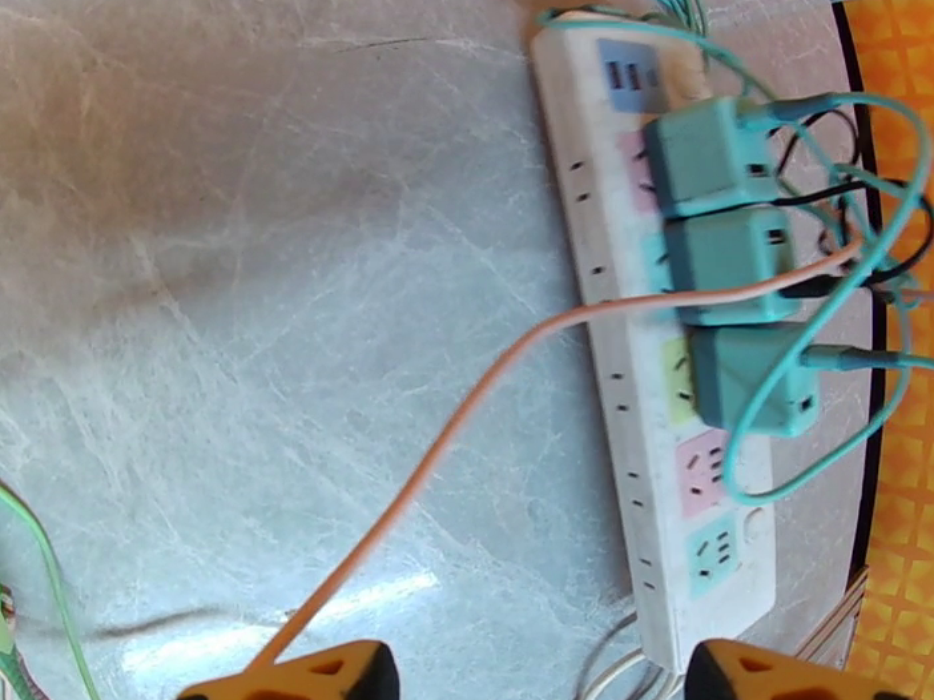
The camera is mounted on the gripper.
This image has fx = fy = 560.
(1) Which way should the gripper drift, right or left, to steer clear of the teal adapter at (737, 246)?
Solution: left
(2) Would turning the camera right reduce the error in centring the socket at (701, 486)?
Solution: yes
